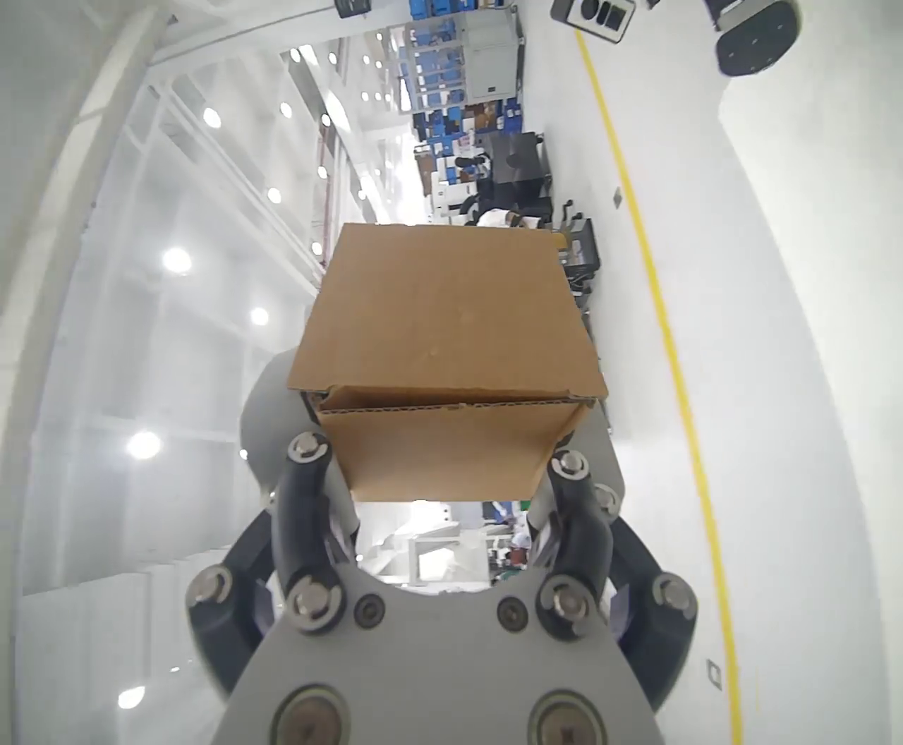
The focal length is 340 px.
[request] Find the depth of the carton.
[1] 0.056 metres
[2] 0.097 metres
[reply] [2] 0.097 metres
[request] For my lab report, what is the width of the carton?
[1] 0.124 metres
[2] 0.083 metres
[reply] [2] 0.083 metres
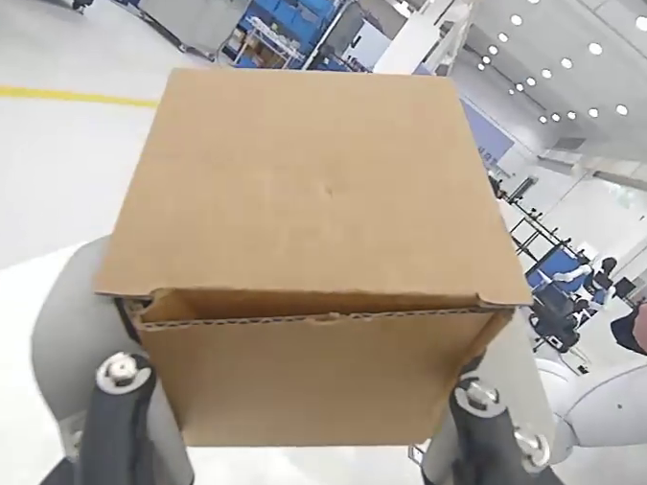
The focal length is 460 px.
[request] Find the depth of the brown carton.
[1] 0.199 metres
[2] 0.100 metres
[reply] [2] 0.100 metres
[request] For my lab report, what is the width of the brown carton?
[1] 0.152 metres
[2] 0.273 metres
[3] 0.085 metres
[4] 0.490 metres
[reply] [3] 0.085 metres
